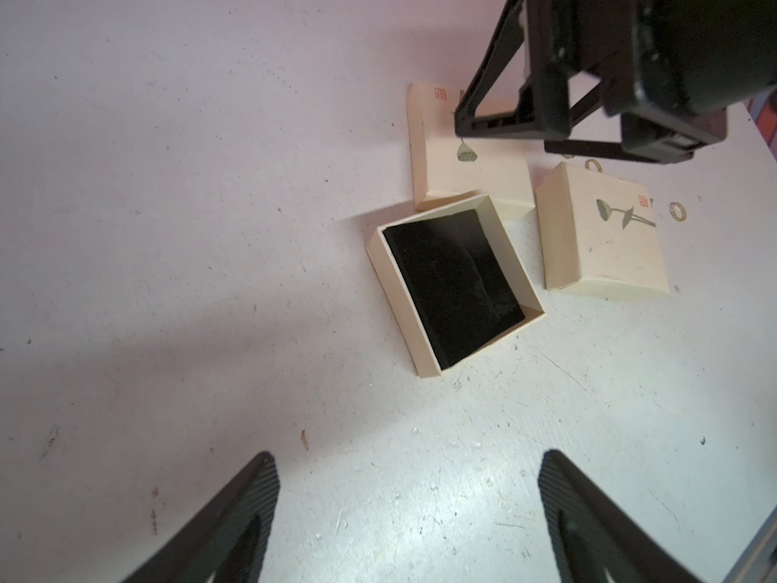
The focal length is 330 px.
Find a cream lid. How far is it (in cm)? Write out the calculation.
Location: (601, 230)
Edge pixels: (539, 238), (655, 224)
Span in the image = sqrt((655 - 539)^2 + (238 - 224)^2) = 117 px
Actual span: about 9.1 cm
Distance = focal length * actual span / span in the image = 330 * 9.1 / 117 = 25.7 cm
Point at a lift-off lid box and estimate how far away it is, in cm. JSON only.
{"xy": [455, 284], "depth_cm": 20.0}
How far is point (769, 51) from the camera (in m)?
0.112
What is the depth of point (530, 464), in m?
0.211
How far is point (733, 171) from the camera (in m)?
0.393
